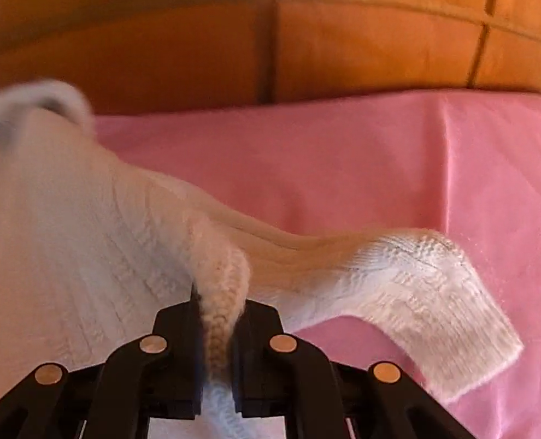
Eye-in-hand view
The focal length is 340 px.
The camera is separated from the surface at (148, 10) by 11.0 in.
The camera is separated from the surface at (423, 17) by 13.3 in.
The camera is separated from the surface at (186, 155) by 11.6 in.
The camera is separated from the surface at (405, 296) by 7.5 in.
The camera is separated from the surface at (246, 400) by 2.8 in.
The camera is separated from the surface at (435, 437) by 2.3 in.
